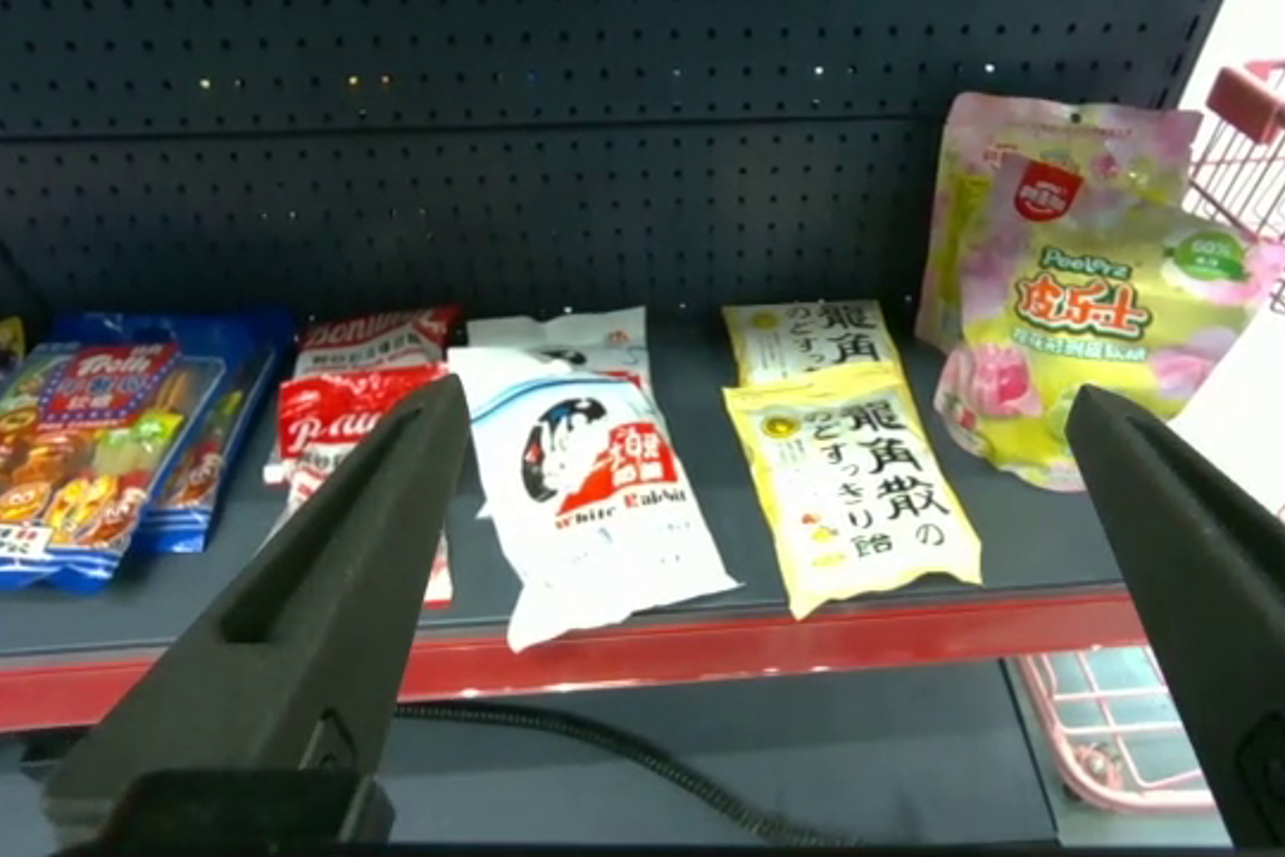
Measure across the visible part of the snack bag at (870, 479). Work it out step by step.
Real span ≈ 11.9 cm
Edges: (766, 513), (934, 460)
Span in pixels = sqrt((934 - 766)^2 + (513 - 460)^2) = 176 px
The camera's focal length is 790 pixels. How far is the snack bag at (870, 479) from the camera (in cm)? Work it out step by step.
Distance = focal length * real span / span in pixels = 790 * 11.9 / 176 = 53.4 cm
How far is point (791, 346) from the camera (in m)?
0.598
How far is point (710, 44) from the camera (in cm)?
50.0
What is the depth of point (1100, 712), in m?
0.811
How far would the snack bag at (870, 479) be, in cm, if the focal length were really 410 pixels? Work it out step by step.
Distance = focal length * real span / span in pixels = 410 * 11.9 / 176 = 27.7 cm
